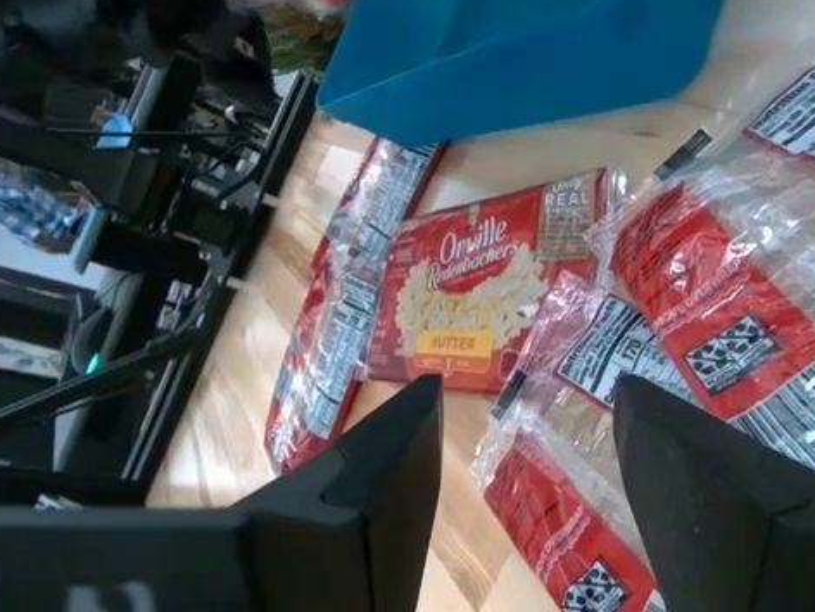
is the face-up bag seen at (463,301) more right than the gripper fingers
Reply YES or NO.
NO
Ignoring left-right and up-down, how far ahead of the fingers along the gripper's pointing direction is the face-up bag seen at (463,301)? Answer in cm.
about 16.8 cm
